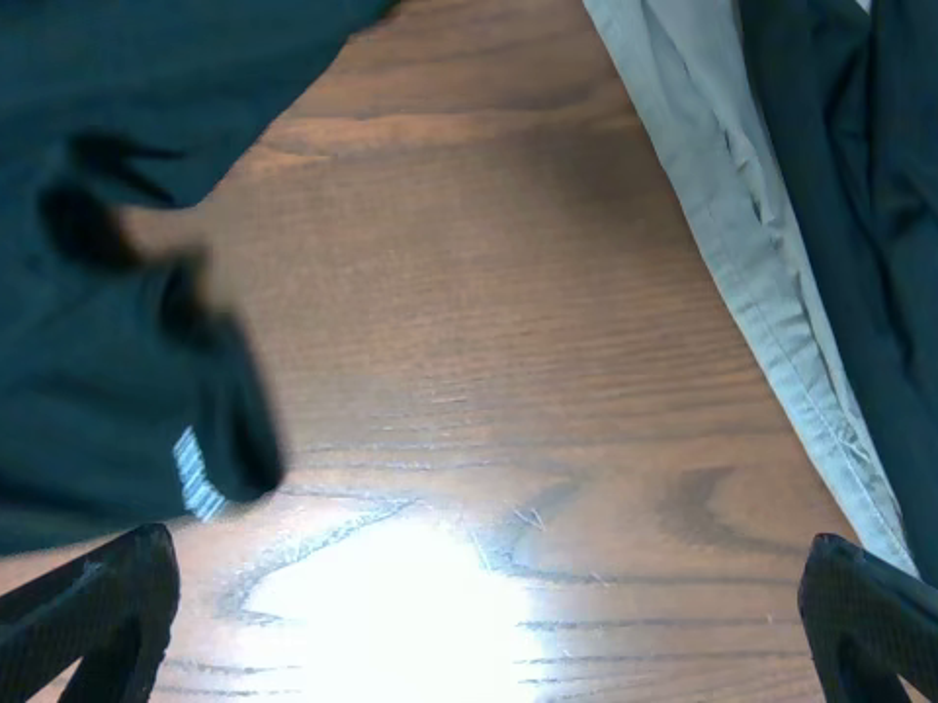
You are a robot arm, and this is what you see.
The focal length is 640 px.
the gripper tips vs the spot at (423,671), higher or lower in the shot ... higher
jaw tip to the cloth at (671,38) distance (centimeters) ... 31
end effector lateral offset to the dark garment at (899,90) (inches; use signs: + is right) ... 8
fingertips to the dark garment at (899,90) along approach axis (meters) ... 0.26
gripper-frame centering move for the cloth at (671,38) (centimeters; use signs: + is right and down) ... [9, -8]
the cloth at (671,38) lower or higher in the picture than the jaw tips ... higher
